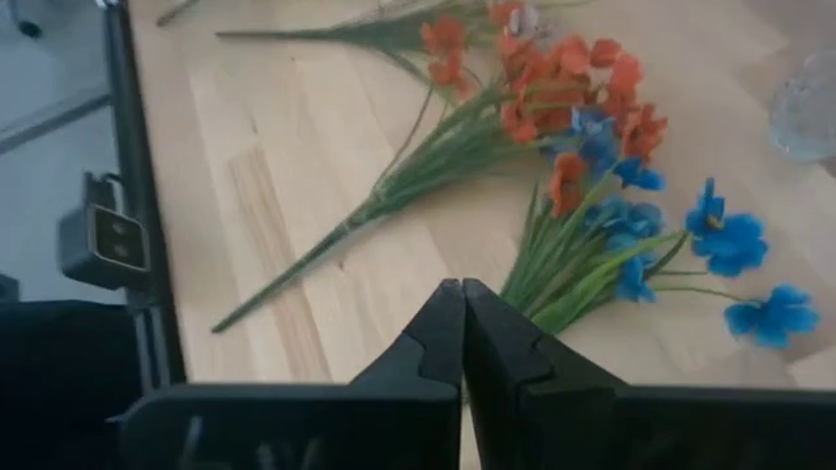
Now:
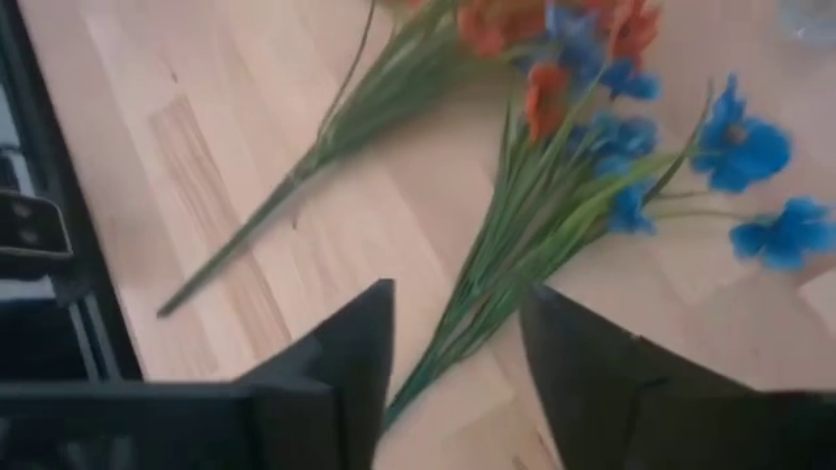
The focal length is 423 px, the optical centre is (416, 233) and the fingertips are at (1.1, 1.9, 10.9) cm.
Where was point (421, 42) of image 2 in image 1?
[467, 125]
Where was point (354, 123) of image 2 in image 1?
[404, 185]
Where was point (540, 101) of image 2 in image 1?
[562, 183]
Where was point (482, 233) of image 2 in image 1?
[505, 288]
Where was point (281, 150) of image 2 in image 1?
[337, 201]
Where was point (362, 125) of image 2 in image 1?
[410, 188]
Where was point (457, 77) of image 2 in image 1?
[495, 157]
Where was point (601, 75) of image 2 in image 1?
[615, 167]
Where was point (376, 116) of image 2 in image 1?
[424, 181]
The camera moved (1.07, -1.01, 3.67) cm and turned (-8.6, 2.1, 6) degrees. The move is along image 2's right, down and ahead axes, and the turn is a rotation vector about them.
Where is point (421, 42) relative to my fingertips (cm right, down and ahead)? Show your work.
Same point in image 1: (467, 125)
Lens distortion: small
Without the rotation = (467, 125) rotated by (8.6, -2.1, -6) degrees = (438, 50)
Parallax in x = 438 − 421 = 17 px
Pixels from centre = 438 − 416 = 22 px
Depth = (focal length × move right − pixels from centre × move ahead) / parallax = (423 × 1.07 − 22 × 3.67) / 17 = (452.61 − 80.74) / 17 = 371.87 / 17 = 21.9 cm
Right of the camera = (x − centre x) × depth / focal length = (421 − 416) × 21.9 / 423 = 0.3 cm
Down from the camera = (y − centre y) × depth / focal length = (42 − 233) × 21.9 / 423 = -9.9 cm
From the fingertips = (right, down, depth) − fingertips = (0.3, -9.9, 21.9) − (1.1, 1.9, 10.9) = (-0.8, -11.8, 11.0) cm
Would closing now pinch that exact spot? no
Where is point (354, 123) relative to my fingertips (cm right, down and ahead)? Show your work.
Same point in image 1: (404, 185)
Lens distortion: small
Without the rotation = (404, 185) rotated by (8.6, -2.1, -6) degrees = (379, 121)
Parallax in x = 379 − 354 = 25 px
Pixels from centre = 379 − 416 = -37 px
Depth = (focal length × move right − pixels from centre × move ahead) / parallax = (423 × 1.07 − (-37) × 3.67) / 25 = (452.61 − (-135.79)) / 25 = 588.4 / 25 = 23.5 cm
Right of the camera = (x − centre x) × depth / focal length = (354 − 416) × 23.5 / 423 = -3.4 cm
Down from the camera = (y − centre y) × depth / focal length = (123 − 233) × 23.5 / 423 = -6.1 cm
From the fingertips = (right, down, depth) − fingertips = (-3.4, -6.1, 23.5) − (1.1, 1.9, 10.9) = (-4.5, -8.0, 12.6) cm
Would closing now pinch that exact spot? no
